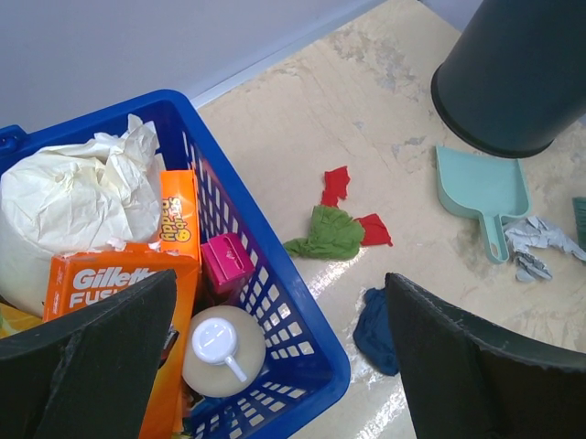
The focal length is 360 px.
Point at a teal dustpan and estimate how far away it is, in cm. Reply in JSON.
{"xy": [481, 187], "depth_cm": 55.3}
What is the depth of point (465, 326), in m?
0.088
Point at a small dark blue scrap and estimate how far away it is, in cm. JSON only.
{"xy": [373, 338], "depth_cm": 42.9}
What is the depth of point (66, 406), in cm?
7.9
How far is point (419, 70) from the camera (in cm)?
64.4
